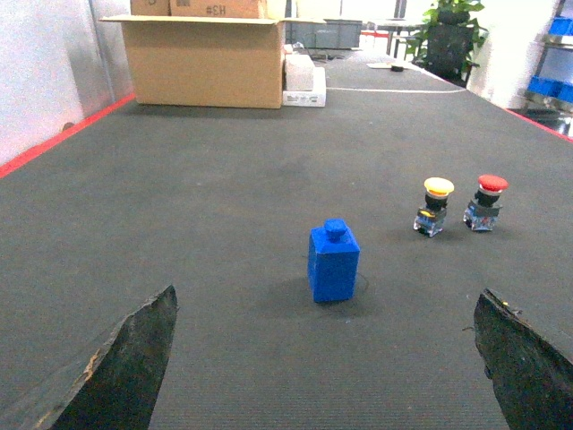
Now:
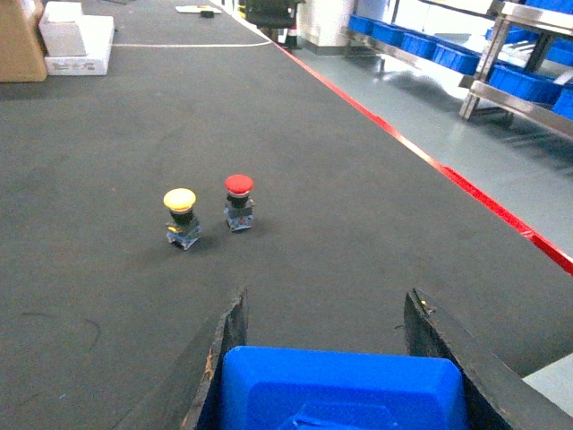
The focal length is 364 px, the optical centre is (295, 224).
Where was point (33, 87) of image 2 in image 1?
[272, 112]
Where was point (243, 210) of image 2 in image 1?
[489, 210]
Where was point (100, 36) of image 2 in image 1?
[319, 79]
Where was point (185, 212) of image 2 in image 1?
[443, 198]
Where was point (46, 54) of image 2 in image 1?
[284, 88]
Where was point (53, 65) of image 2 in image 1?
[287, 97]
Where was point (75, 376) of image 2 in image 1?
[356, 310]
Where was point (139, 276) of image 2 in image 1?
[392, 249]
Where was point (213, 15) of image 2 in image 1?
[402, 70]
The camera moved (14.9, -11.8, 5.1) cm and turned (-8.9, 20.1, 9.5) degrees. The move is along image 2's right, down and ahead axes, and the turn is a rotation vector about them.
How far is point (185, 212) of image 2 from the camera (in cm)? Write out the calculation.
Same point in image 1: (443, 198)
Lens distortion: small
Corrected for the turn = (443, 198) rotated by (8.9, -20.1, -9.5) degrees = (300, 131)
Shift in x = 300 - 185 = 115 px
Pixels from centre = 300 - 295 = 5 px
Depth = (focal length * move right - pixels from centre * move ahead) / shift = (364 * 14.9 - 5 * 5.1) / 115 = (5423.6 - 25.5) / 115 = 5398.1 / 115 = 46.9 cm
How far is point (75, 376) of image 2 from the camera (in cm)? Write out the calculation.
Same point in image 1: (356, 310)
Lens distortion: small
Corrected for the turn = (356, 310) rotated by (8.9, -20.1, -9.5) degrees = (236, 251)
Shift in x = 236 - 75 = 161 px
Pixels from centre = 236 - 295 = -59 px
Depth = (focal length * move right - pixels from centre * move ahead) / shift = (364 * 14.9 - (-59) * 5.1) / 161 = (5423.6 - (-300.9)) / 161 = 5724.5 / 161 = 35.6 cm
